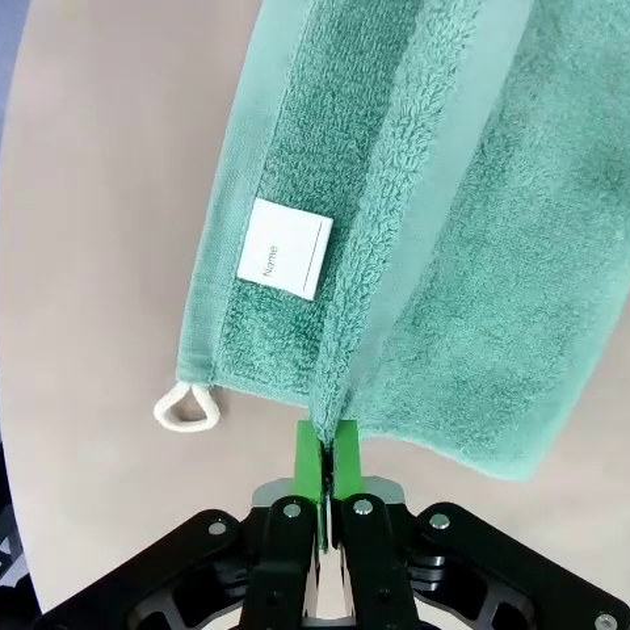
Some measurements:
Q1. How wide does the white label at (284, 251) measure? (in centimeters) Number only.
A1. 3.0

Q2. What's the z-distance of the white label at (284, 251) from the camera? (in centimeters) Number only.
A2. 17.8

